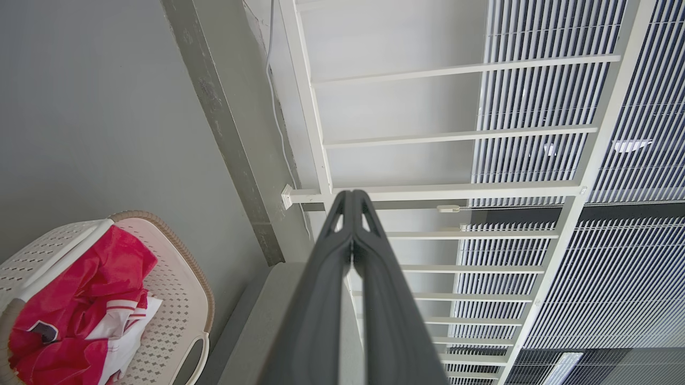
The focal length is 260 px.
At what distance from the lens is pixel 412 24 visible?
841mm

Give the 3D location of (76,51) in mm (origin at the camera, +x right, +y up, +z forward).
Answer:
(-429, 214, 395)

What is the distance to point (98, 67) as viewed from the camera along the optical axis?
1.412 ft

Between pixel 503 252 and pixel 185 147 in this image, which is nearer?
pixel 185 147

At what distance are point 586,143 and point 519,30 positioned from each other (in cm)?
38.9

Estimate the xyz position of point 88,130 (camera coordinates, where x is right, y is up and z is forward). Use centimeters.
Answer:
(-42.0, 8.7, 41.4)

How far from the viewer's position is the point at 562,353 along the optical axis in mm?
1367

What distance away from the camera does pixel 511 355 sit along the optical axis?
45.96 inches

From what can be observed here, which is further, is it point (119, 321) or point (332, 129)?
point (332, 129)

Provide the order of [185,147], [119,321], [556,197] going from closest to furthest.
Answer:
[119,321], [185,147], [556,197]

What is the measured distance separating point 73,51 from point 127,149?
0.571 ft

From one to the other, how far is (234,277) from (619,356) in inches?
81.32

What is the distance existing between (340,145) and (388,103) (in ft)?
0.99

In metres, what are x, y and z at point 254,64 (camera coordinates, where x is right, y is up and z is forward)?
(-0.270, 0.367, 0.802)

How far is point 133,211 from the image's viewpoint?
1.133 ft

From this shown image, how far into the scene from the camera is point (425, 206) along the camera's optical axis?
1.11 m

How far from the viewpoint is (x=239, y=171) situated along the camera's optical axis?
77.4 cm

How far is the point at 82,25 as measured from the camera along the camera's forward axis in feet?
1.31

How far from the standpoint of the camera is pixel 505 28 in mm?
651

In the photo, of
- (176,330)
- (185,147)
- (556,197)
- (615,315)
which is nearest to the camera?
(176,330)

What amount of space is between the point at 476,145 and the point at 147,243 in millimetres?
871

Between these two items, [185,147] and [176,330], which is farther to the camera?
[185,147]

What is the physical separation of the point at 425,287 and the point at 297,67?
3.617 feet
